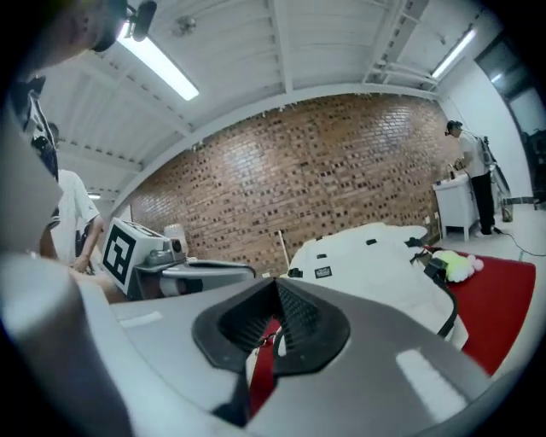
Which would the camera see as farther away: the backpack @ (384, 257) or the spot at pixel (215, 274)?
The backpack @ (384, 257) is the farther one.
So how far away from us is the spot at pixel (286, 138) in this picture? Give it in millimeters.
1406 millimeters.
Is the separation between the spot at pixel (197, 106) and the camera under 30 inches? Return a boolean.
false
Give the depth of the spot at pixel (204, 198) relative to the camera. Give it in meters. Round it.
It's 1.55 meters away.
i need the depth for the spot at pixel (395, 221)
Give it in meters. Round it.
1.23 meters from the camera.
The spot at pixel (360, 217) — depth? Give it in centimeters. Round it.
About 130 centimeters.
